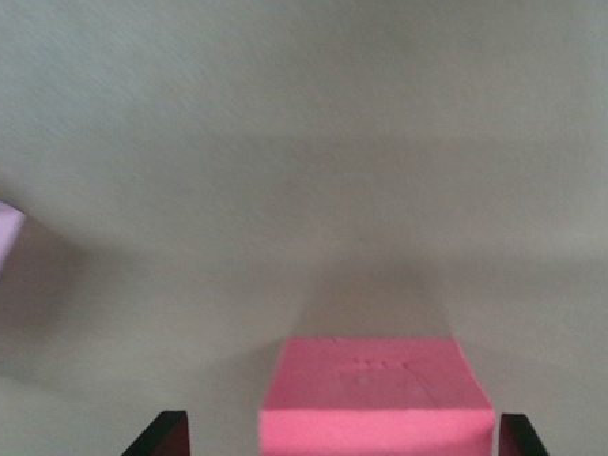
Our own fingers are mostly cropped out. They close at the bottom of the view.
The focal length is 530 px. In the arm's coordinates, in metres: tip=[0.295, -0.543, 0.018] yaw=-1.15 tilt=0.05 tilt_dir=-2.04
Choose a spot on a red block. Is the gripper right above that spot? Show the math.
Red block: pixel (376, 449)
Spot straight below the gripper: (343, 443)
Offset right in the image ~ 0.009 m
Offset up in the image ~ 0.013 m
Image right, in the arm's axes = (cos(yaw), sin(yaw)) = (cos(-1.15), sin(-1.15)) = (0.408, -0.913)
Image up, in the arm's axes = (-sin(yaw), cos(yaw)) = (0.913, 0.408)
Move = offset right * image right + offset up * image up = 0.009 * (0.408, -0.913) + 0.013 * (0.913, 0.408) = (0.016, -0.003) m
New position = tip + move = (0.295, -0.543) + (0.016, -0.003) = (0.311, -0.546) m
Length of the move = sqrt(0.016**2 + (-0.003)**2) = 0.016 m
Lined up (within 0.02 m)? 0.016 < 0.02, so yes
